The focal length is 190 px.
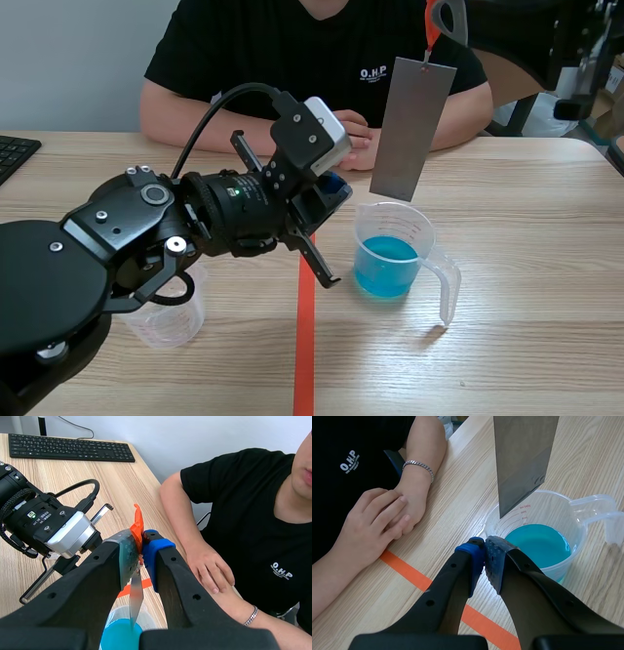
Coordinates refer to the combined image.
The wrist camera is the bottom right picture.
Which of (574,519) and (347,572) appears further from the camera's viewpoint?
(347,572)

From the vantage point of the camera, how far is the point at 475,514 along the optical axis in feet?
1.061

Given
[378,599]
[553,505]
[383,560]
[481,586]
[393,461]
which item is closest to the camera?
[553,505]

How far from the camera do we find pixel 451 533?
1.046 ft

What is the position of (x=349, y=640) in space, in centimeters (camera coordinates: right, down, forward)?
(-17.2, 14.9, 27.3)

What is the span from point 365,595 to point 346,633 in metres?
0.057

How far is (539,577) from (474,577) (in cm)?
4.3

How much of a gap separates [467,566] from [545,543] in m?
0.172

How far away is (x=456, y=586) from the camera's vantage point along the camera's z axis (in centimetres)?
7.8

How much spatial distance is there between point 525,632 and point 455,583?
0.134ft

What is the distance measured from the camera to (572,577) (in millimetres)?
223

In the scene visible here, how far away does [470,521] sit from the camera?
0.318m

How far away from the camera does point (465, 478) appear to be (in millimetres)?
382

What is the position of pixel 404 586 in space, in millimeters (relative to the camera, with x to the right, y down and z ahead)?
(-98, 76, 292)

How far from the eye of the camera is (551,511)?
20.8 cm

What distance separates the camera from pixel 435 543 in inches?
12.51

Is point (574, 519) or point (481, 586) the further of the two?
point (481, 586)
